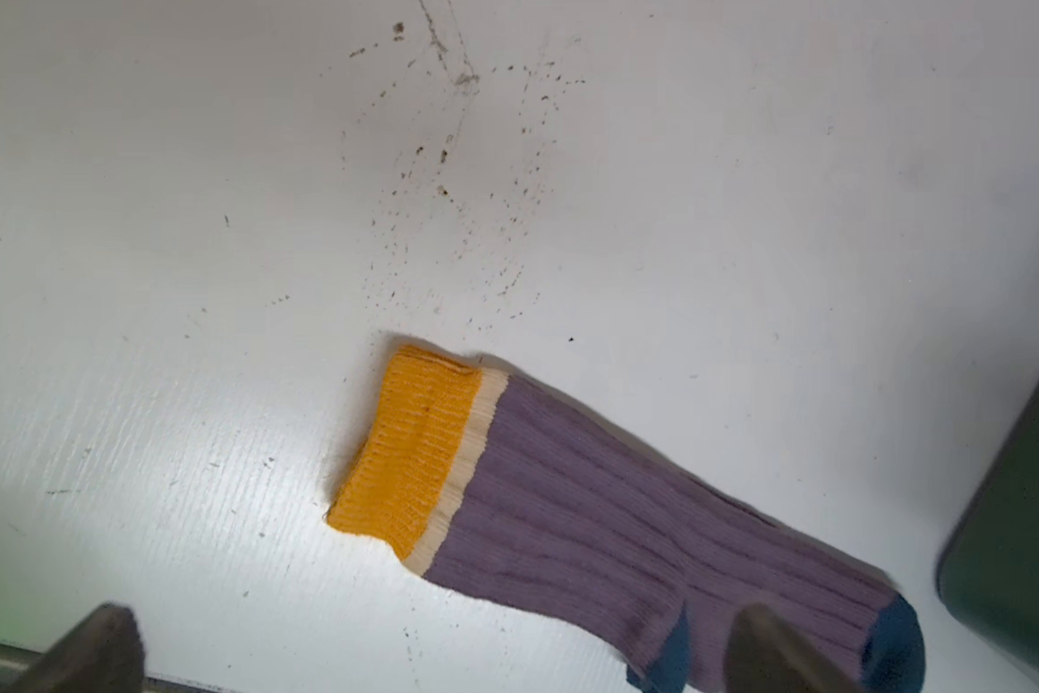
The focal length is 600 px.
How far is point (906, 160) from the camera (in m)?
0.306
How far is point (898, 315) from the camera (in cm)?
31.4
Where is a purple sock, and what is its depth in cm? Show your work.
Position in the image: (627, 535)
Edges: (593, 636), (684, 469)
Size in pixels = √((684 - 593)² + (636 - 469)²) = 190 px
Real size ≈ 8.5 cm
Distance = focal length × real size / size in pixels = 600 × 8.5 / 190 = 26.8 cm
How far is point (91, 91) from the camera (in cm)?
21.9
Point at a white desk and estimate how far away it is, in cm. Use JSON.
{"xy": [44, 135], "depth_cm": 21.7}
